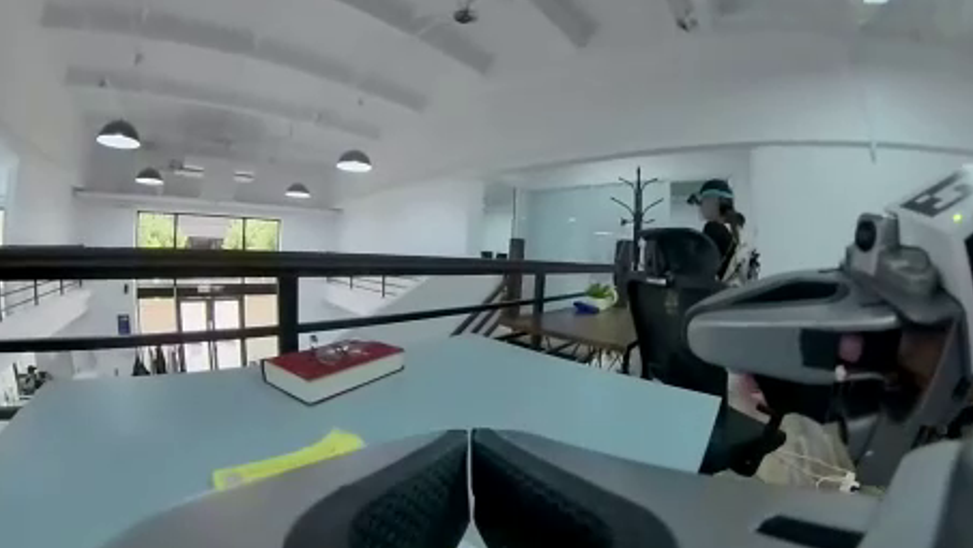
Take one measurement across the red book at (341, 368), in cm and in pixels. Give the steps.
True span ≈ 28.8 cm
Edges: (270, 386), (402, 353)
Apparent span = √((402 - 270)² + (386 - 353)²) = 136 px
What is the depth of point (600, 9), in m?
2.648
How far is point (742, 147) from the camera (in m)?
2.373
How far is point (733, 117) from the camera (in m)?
2.335
